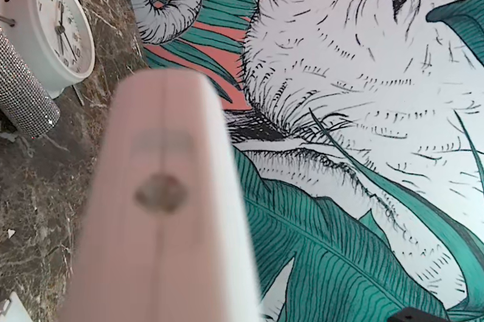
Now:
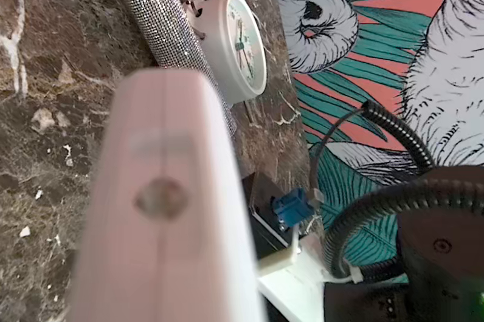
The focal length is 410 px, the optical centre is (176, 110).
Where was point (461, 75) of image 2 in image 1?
[287, 37]
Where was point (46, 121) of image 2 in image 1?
out of view
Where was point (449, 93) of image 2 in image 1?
[278, 54]
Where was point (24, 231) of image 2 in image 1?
out of view
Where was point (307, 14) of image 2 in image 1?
out of view
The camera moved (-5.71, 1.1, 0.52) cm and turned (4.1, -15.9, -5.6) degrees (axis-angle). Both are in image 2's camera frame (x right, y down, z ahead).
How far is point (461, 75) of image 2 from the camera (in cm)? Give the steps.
Same point in image 1: (287, 37)
Lens distortion: small, but non-square pixels can throw off triangulation
Depth by eye ≈ 70.6 cm
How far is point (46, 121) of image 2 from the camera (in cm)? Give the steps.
Same point in image 1: out of view, so can't triangulate
Depth by eye ≈ 23.7 cm
